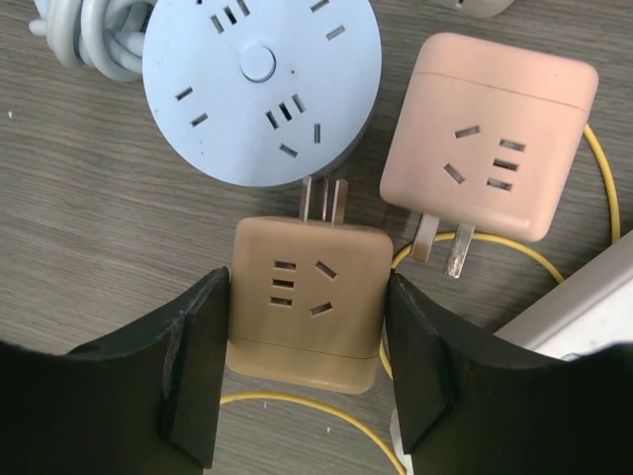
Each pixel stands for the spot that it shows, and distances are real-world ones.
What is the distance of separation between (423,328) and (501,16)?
149 mm

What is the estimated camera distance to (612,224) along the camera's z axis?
0.546ft

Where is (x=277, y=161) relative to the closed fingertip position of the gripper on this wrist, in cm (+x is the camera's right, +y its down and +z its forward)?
(-1.4, -4.9, 1.0)

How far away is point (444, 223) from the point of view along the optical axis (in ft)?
0.586

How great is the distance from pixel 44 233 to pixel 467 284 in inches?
8.83

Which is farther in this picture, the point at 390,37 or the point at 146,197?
the point at 146,197

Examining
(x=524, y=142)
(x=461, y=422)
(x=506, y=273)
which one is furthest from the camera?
(x=506, y=273)

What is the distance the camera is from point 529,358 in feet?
0.240

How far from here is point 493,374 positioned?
0.202ft

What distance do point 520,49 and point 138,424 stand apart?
14.1 cm

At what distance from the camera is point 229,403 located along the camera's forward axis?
202 mm

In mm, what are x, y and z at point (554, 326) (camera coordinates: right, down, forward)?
(89, 33, 144)

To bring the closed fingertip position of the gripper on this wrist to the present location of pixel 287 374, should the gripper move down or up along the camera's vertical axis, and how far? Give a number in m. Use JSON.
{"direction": "down", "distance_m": 0.030}

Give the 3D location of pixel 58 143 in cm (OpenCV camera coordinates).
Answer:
(-13.9, -5.0, 20.6)

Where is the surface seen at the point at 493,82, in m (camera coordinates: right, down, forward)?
(0.054, -0.048, 0.119)

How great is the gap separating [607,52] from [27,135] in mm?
287

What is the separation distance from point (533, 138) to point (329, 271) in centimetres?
7.7

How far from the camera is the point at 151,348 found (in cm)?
7.6

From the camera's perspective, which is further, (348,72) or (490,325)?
(490,325)

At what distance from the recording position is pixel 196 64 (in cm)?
15.9

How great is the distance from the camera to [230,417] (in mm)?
203

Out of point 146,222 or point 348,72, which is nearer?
point 348,72

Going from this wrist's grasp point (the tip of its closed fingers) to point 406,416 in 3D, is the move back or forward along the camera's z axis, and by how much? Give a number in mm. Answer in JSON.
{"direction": "back", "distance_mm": 30}

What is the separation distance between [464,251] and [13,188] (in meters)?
0.237

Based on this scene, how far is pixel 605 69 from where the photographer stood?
0.164 meters

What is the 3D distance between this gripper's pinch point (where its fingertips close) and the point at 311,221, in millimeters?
24

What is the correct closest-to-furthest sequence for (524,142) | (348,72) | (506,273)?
(524,142) → (348,72) → (506,273)
